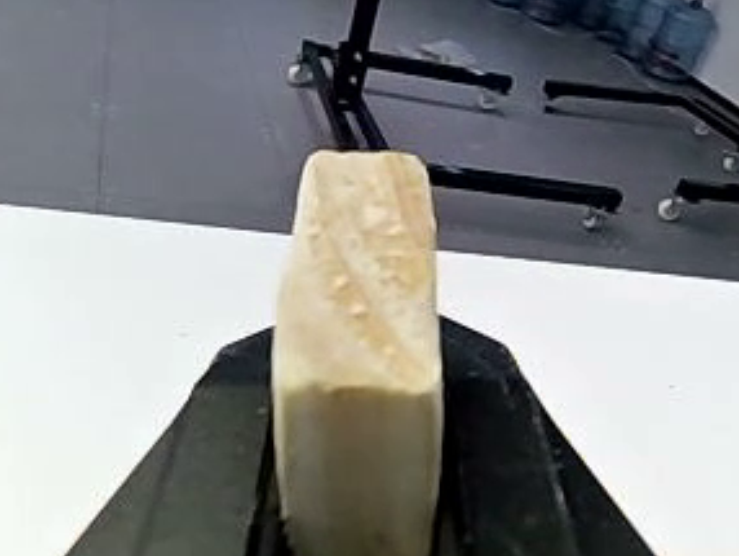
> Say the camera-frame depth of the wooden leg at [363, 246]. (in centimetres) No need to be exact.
The camera is 8 centimetres from the wooden leg at [363, 246].
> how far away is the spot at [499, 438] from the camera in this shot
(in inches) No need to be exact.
3 inches.
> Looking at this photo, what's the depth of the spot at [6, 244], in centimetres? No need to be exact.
It's 42 centimetres away.
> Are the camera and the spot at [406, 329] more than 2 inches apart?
yes
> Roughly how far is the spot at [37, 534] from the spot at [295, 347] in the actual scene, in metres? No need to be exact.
Best guess: 0.27 metres.
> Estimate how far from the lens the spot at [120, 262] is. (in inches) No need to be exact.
About 17 inches from the camera.
